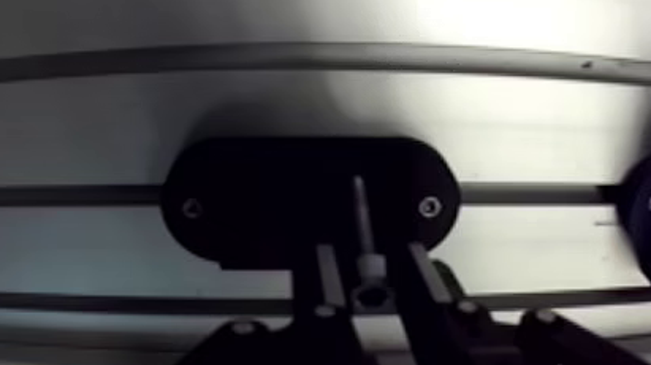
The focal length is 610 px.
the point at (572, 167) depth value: 21.8 centimeters
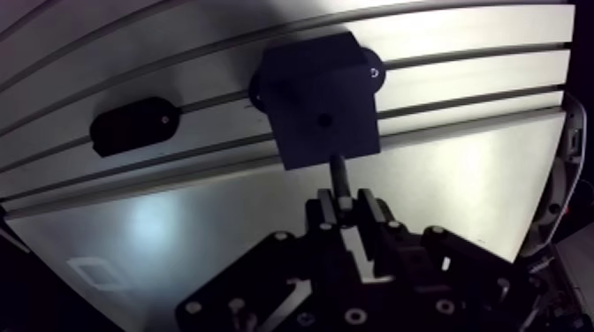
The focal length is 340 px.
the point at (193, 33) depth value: 25.8 centimeters
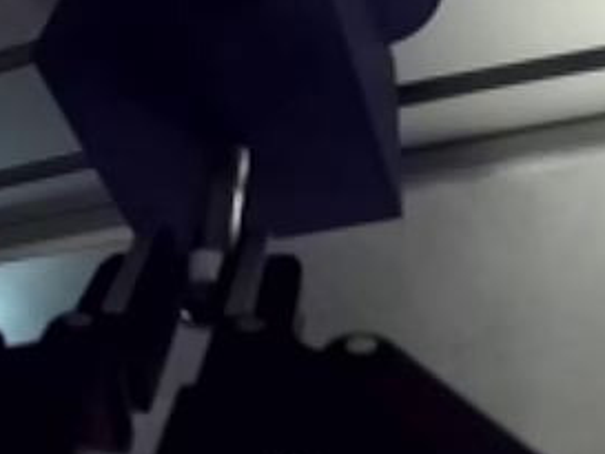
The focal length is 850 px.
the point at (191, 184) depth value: 22.0 centimeters
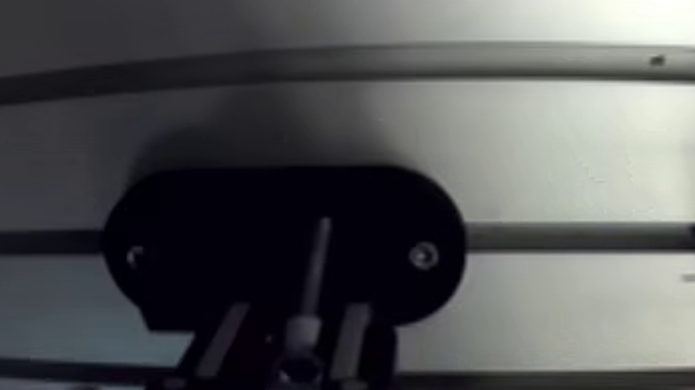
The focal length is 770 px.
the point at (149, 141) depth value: 21.3 centimeters
